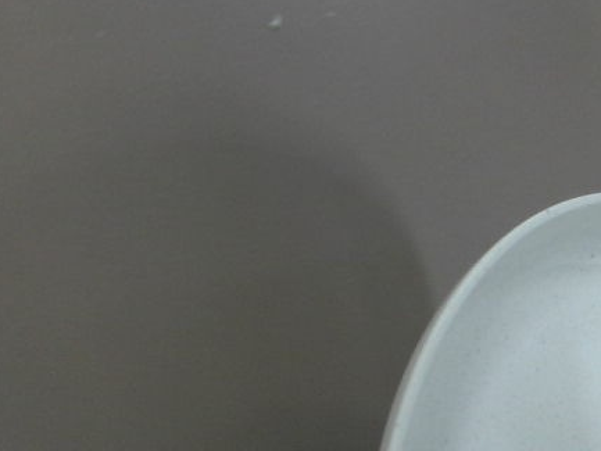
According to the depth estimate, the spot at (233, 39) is 288 millimeters from the camera.
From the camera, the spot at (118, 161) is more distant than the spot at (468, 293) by 93 millimeters.
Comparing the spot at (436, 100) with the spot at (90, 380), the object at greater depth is the spot at (436, 100).
